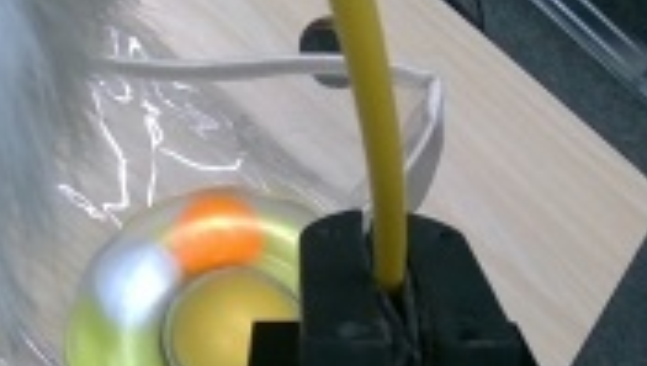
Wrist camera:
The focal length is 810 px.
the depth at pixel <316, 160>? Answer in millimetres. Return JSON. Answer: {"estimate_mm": 508}
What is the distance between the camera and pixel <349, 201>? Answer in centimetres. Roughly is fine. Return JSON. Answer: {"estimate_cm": 51}
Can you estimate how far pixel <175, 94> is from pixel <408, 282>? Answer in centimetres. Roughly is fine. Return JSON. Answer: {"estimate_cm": 42}
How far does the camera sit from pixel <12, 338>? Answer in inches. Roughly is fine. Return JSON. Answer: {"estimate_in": 17}
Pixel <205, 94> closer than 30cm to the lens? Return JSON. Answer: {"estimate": false}
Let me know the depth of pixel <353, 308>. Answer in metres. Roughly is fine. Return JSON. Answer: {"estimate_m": 0.09}
